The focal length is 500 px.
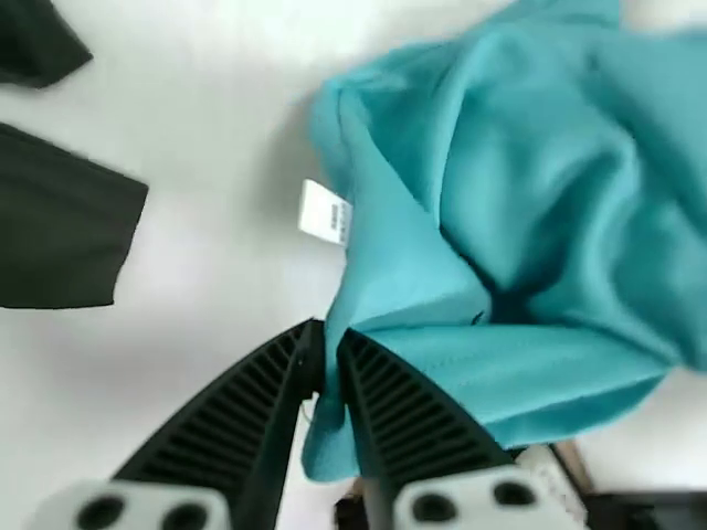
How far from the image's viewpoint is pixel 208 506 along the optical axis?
0.232 ft

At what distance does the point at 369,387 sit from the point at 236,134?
0.410 feet

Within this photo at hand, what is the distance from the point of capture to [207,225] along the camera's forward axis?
8.20 inches

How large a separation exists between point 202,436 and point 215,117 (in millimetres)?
134

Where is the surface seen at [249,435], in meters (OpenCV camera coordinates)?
(-0.019, 0.031, 0.091)

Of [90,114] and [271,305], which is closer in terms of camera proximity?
[90,114]

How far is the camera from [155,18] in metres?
0.175

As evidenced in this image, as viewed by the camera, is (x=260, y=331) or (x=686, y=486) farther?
(x=686, y=486)

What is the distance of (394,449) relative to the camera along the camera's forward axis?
3.45 inches

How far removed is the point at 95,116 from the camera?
7.43 inches

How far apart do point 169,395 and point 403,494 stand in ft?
0.658

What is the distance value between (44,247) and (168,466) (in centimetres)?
15.8

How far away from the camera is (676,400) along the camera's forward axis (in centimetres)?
25.2

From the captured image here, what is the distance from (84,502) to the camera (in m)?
0.071

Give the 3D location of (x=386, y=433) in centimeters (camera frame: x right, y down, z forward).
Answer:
(0.6, 3.1, 9.2)

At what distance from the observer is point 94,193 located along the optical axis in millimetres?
196

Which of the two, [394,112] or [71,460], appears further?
[71,460]
